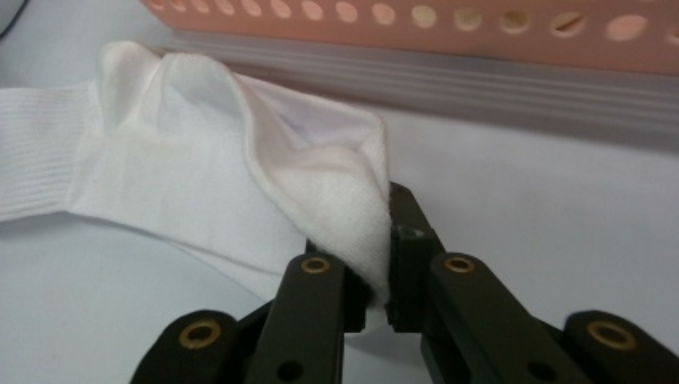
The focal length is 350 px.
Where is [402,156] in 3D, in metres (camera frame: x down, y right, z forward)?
(-0.014, 0.025, 0.133)

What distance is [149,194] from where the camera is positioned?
5.83 inches

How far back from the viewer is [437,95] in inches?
5.42

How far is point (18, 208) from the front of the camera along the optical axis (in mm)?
167

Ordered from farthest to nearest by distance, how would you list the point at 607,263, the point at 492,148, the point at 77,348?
the point at 77,348, the point at 492,148, the point at 607,263

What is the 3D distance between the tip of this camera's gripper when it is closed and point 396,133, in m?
0.041

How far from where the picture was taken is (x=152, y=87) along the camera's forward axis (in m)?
0.168

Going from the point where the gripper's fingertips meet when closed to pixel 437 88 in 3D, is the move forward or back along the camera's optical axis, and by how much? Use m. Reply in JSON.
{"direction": "forward", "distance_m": 0.026}

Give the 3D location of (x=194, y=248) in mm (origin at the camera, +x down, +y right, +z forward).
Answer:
(22, -55, 132)

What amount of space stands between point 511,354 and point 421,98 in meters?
0.108

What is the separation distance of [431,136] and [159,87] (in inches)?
5.02

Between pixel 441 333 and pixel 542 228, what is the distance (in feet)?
0.206

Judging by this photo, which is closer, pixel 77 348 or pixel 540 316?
pixel 540 316

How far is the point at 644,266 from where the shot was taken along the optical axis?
101 millimetres

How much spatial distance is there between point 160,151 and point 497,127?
140mm

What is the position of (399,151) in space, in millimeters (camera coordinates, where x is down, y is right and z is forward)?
(-16, 23, 134)

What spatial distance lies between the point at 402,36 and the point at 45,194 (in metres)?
0.181

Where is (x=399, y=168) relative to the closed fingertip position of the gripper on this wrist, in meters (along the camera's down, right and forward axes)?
(-0.015, 0.014, 0.018)

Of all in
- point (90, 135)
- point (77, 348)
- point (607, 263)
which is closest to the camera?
point (607, 263)

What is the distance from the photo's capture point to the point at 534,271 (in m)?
0.109

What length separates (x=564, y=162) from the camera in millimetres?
117

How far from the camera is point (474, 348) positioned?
0.173 ft

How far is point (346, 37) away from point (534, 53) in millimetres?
73

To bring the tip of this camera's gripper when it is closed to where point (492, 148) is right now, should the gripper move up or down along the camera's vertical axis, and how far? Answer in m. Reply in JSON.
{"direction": "up", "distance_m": 0.022}

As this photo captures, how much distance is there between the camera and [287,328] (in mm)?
56

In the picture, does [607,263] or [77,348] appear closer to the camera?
[607,263]

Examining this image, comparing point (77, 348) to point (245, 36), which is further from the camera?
point (245, 36)
